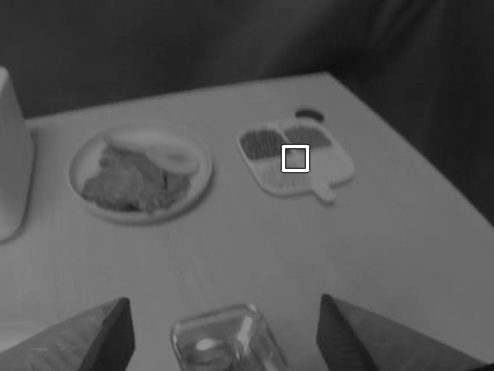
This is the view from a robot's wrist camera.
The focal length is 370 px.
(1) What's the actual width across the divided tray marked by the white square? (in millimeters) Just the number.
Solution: 187
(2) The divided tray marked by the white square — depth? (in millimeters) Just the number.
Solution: 581
